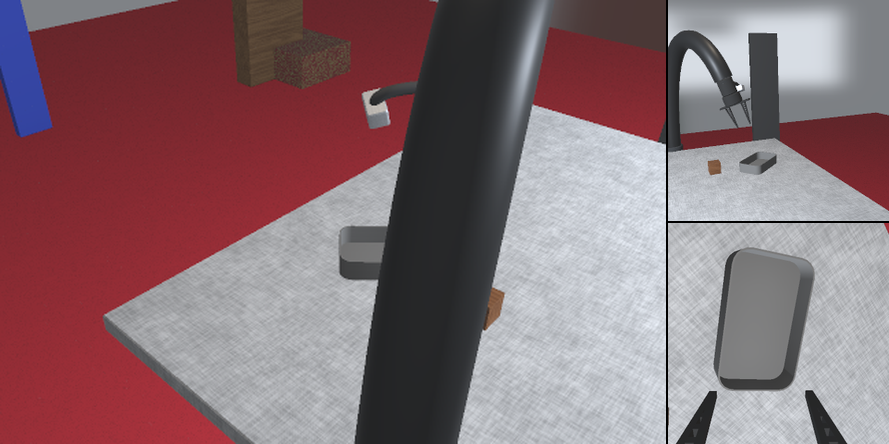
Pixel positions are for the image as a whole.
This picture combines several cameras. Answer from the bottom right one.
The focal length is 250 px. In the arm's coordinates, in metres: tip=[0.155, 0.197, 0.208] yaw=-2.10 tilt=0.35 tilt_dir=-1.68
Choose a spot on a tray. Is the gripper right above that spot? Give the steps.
Tray: at (762, 320)
Spot straight below the gripper: (716, 331)
Gap right in the picture ~ 0.058 m
Gap up in the picture ~ 0.011 m
Picture right, in the arm's axes = (cos(yaw), sin(yaw)) = (cos(-2.10), sin(-2.10)) = (-0.505, -0.863)
Picture up, in the arm's axes = (-sin(yaw), cos(yaw)) = (0.863, -0.505)
Move = gap right * picture right + gap up * picture up = 0.058 * (-0.505, -0.863) + 0.011 * (0.863, -0.505) = (-0.020, -0.056) m
Target = tip + move = (0.155, 0.197) + (-0.020, -0.056) = (0.135, 0.141) m
Length of the move = sqrt((-0.020)**2 + (-0.056)**2) = 0.059 m
Lined up (within 0.02 m)? 0.059 >= 0.02, so no
